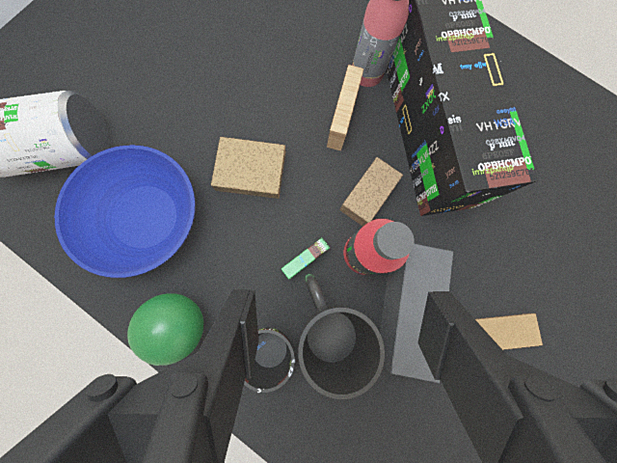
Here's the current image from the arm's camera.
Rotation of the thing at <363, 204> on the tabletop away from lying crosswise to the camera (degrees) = 54
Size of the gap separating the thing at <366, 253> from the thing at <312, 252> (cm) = 1.9
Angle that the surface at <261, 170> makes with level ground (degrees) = 0
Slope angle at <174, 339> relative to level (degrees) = 37
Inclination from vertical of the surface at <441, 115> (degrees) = 2
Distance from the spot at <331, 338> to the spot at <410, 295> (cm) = 10.0
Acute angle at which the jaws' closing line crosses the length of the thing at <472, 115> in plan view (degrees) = 80
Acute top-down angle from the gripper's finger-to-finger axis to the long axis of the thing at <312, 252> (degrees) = 38
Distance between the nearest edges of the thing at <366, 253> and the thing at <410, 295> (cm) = 0.6
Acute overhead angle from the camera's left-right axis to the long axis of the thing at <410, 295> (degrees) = 79
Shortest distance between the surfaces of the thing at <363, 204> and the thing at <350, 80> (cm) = 4.2
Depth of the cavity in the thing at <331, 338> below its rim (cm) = 7.3
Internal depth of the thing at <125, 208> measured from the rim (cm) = 3.6
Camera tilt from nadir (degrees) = 10
